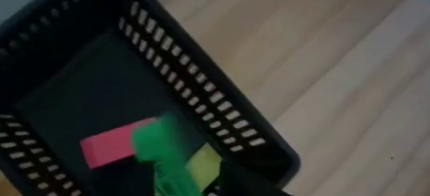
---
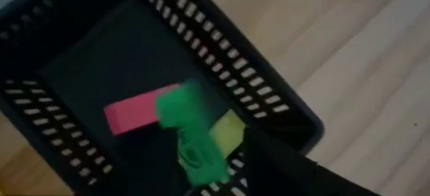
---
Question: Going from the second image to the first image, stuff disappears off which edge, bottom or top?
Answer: Bottom

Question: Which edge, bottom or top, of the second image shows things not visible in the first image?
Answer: Bottom

